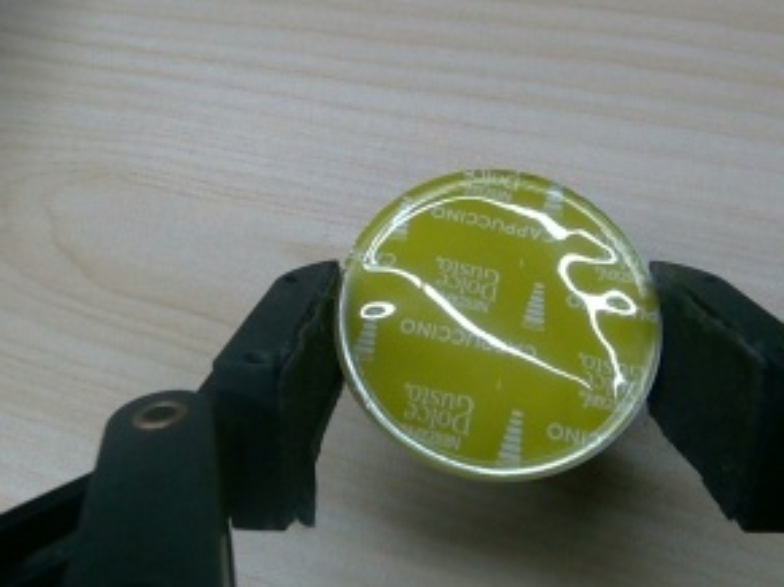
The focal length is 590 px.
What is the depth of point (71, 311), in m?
0.142
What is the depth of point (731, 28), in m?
0.157
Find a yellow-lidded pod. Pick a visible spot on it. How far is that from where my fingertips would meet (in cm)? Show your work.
Where the fingertips would meet: at (487, 297), depth ≈ 11.2 cm
Yellow-lidded pod: at (499, 311), depth ≈ 8.2 cm
Ahead = object depth - fingertip depth = 8.2 - 11.2 = -3.0 cm
Right of the fingertips ≈ -0.1 cm
Down from the fingertips ≈ 0.0 cm
Total distance = √(ahead² + right² + down²) = √((-3.0)² + (-0.1)² + 0.0²) = 3.0 cm
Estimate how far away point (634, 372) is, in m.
0.080
